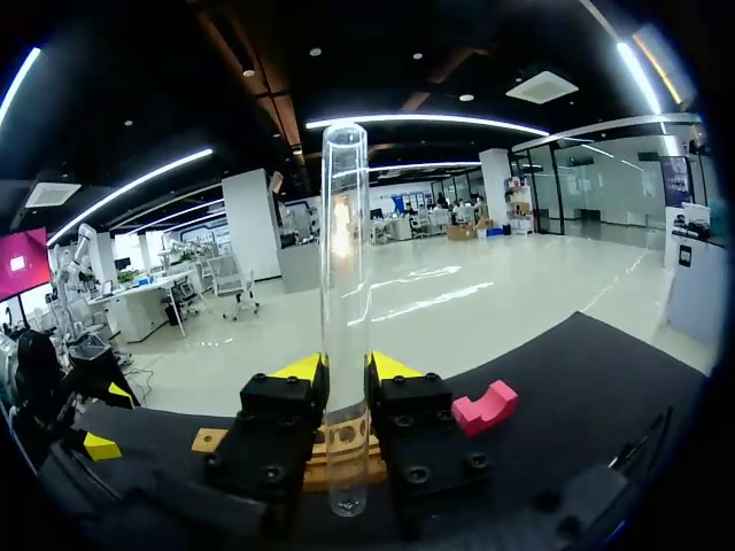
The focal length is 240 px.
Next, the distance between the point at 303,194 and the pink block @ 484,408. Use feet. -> 20.0
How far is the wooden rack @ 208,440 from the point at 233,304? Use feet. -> 12.9
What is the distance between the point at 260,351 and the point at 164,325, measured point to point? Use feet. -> 7.6
